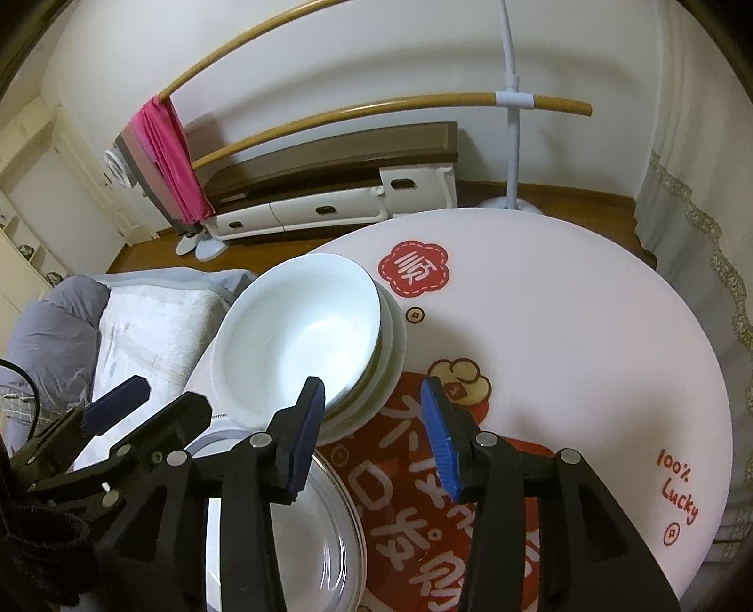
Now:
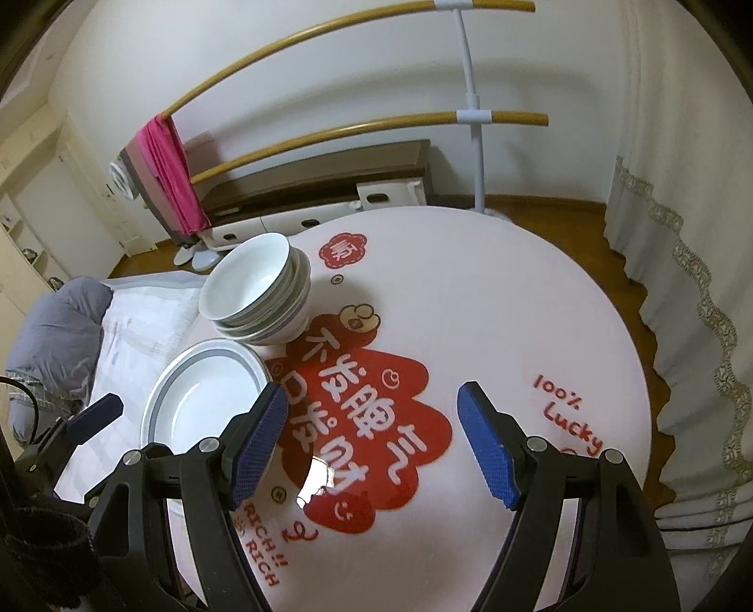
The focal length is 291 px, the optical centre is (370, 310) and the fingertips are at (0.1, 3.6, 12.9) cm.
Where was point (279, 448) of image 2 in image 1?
[358, 565]
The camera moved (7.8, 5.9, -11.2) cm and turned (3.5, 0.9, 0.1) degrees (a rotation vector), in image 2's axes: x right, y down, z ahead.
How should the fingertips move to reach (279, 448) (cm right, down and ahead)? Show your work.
Same point in image 1: (358, 565)
Lens distortion: too large to triangulate
Depth by eye ≈ 24.9 cm
Right of the camera ≈ -8.9 cm
Down from the camera ≈ 13.4 cm
Offset = (right, down, depth) - fingertips = (-8.9, 13.4, 24.9) - (0.1, 3.6, 12.9) = (-9.0, 9.8, 12.0) cm
Is that point where the fingertips would close? no
